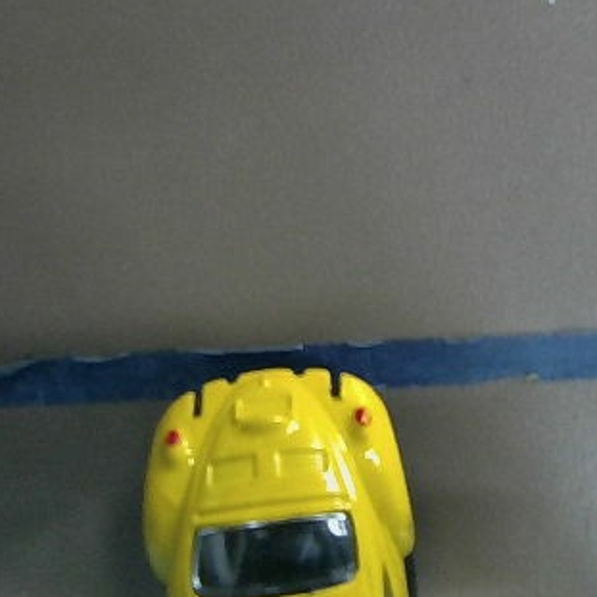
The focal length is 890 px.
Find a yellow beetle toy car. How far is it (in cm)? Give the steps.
Pixel: (279, 521)
Edge pixels: (144, 530), (411, 517)
Span in pixels = sqrt((411 - 144)**2 + (530 - 517)**2) = 267 px
Physical span ~ 4.5 cm
Distance = focal length * physical span / span in pixels = 890 * 4.5 / 267 = 15.0 cm
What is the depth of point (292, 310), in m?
0.166
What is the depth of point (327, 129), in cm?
15.9
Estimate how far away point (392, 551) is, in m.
0.149
